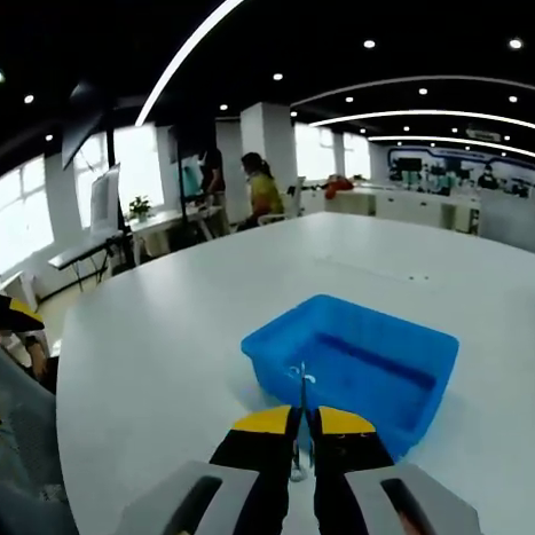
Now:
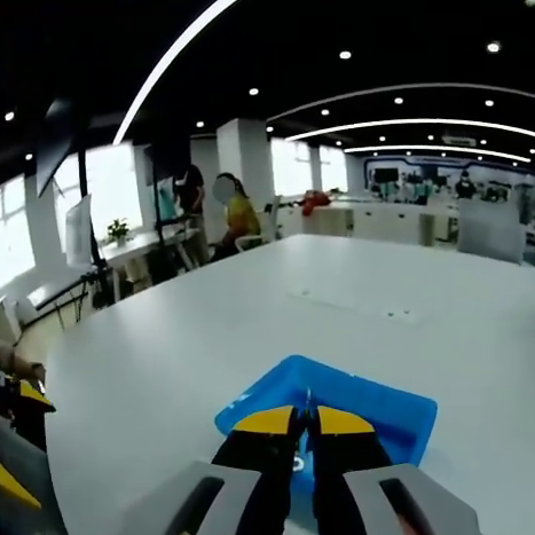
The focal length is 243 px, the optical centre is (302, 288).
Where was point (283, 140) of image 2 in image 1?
[307, 125]
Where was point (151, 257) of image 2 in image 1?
[173, 232]
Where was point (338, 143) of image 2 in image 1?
[362, 131]
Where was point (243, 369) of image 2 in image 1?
[265, 316]
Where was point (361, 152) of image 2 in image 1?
[385, 141]
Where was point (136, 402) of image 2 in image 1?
[154, 345]
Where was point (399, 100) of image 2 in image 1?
[423, 90]
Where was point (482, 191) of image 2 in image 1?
[505, 188]
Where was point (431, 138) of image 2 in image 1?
[455, 130]
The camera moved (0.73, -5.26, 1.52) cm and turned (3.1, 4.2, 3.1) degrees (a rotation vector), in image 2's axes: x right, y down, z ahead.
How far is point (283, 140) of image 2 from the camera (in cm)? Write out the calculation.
Same point in image 1: (307, 125)
Lens distortion: too large to triangulate
Depth by eye ~ 449.8 cm
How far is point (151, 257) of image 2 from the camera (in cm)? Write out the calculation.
Same point in image 1: (173, 232)
Lens distortion: too large to triangulate
Depth by eye ~ 224.6 cm
